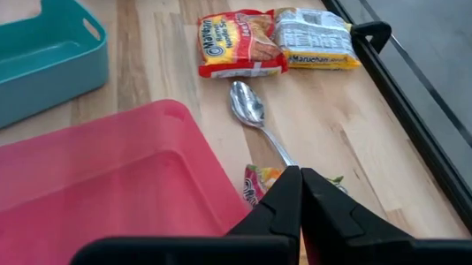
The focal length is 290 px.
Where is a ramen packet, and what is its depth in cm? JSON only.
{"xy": [241, 53], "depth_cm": 35.3}
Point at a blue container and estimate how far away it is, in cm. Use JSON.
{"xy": [49, 48], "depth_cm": 33.2}
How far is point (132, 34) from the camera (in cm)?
38.5
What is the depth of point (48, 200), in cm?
24.5
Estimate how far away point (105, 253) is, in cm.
3.4
